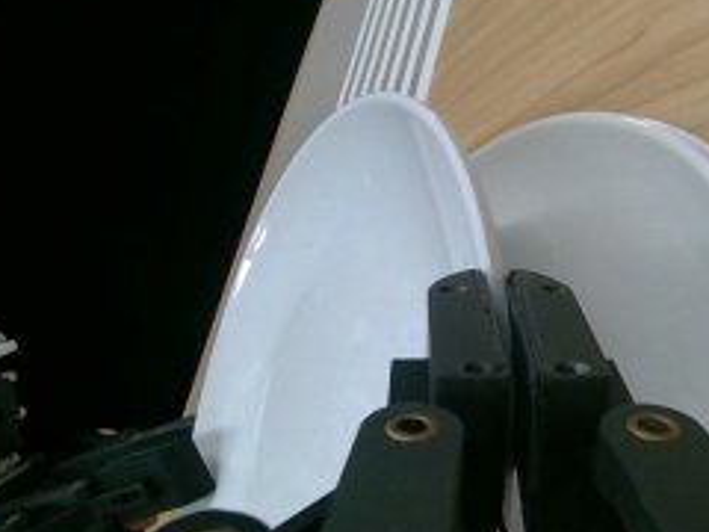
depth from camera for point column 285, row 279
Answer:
I'd estimate 9.6 in.
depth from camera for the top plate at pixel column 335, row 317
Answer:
I'd estimate 8.8 in.
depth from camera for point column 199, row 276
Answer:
I'd estimate 48.4 in.
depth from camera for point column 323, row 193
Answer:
I'd estimate 8.8 in.
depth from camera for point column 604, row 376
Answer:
I'd estimate 2.8 in.
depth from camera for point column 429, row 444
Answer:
I'd estimate 2.6 in.
